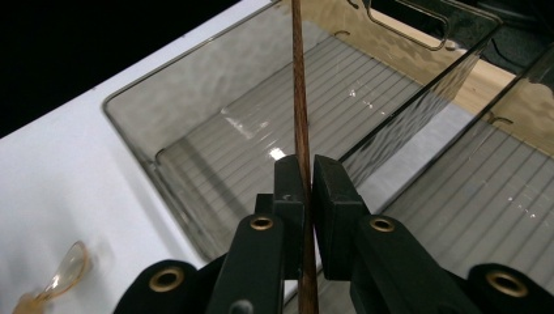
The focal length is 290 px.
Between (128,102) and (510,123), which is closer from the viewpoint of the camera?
(128,102)

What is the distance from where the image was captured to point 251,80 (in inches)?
11.45

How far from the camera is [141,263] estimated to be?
8.60 inches

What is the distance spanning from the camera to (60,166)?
278 mm

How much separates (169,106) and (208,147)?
0.050 metres

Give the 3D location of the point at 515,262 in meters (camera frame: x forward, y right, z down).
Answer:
(0.187, 0.159, 0.070)

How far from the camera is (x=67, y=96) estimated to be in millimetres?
365

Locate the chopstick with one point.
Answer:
(298,85)

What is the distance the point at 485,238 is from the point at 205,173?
22.1 cm

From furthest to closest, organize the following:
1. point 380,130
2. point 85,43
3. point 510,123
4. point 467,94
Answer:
point 85,43
point 467,94
point 510,123
point 380,130

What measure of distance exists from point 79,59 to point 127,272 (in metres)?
0.300

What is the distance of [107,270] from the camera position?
0.719ft

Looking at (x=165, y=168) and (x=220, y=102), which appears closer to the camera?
(x=165, y=168)

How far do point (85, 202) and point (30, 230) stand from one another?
0.049 metres

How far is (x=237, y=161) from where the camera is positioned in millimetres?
255

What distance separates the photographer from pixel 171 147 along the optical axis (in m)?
0.272

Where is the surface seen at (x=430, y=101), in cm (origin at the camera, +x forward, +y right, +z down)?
(20.7, 11.3, -4.1)

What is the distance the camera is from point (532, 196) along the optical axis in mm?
208
